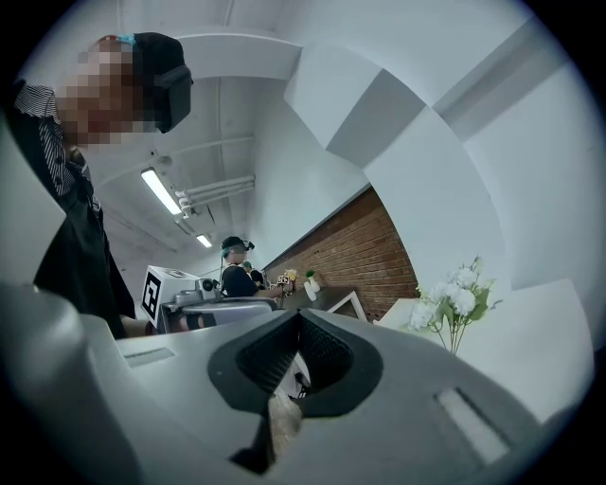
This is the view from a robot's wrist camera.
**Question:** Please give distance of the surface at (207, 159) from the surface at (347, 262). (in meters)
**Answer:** 2.27 m.

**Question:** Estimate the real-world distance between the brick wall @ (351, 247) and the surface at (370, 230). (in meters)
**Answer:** 0.24 m.

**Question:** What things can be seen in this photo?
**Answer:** There are people wearing headgear, a grey gripper, a white box with a black and white marker, flowers, a table, a brick wall and ceiling lights.

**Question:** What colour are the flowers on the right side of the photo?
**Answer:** The flowers on the right are white.

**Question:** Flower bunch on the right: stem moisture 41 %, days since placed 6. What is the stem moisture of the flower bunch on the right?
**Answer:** 41 %

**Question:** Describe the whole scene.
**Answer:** A wide fisheye view looks past a grey gripper with dark ridged jaws into a bright indoor room. A person wearing dark headgear is close by on the left, and another person in a cap sits farther back near a table. Flowers stand on the right, and long ceiling lights hang overhead.

